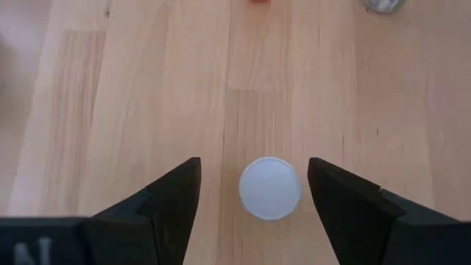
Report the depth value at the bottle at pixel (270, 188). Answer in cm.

9.8 centimetres

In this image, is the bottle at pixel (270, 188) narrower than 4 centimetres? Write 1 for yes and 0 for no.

1

